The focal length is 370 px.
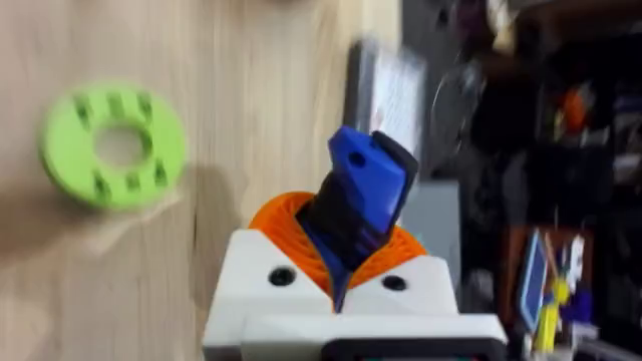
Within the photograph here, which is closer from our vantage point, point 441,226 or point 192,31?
point 192,31

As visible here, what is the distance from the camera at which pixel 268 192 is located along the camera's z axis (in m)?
0.365

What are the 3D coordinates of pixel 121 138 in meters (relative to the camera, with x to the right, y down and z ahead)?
(-0.147, -0.026, 0.265)

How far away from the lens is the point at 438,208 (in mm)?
1405

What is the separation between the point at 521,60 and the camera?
276.5cm

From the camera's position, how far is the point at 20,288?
227 millimetres

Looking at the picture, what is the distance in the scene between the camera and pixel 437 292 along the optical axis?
12.9cm

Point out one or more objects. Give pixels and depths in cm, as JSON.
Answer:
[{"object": "blue screwdriver", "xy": [366, 186], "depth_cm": 16.7}]

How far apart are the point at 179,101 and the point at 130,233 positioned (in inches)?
4.34

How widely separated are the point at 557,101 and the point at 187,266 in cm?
331.4

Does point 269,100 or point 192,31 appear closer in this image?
point 192,31

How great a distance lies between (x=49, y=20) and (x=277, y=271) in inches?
9.27

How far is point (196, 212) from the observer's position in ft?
1.018

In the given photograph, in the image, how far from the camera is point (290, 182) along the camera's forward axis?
0.386m

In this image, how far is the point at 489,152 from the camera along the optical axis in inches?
116.12

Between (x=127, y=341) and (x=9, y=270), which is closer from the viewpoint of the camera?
(x=9, y=270)

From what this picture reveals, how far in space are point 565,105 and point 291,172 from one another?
3314 mm

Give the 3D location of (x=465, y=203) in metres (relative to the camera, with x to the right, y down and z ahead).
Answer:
(1.108, 0.220, 2.896)
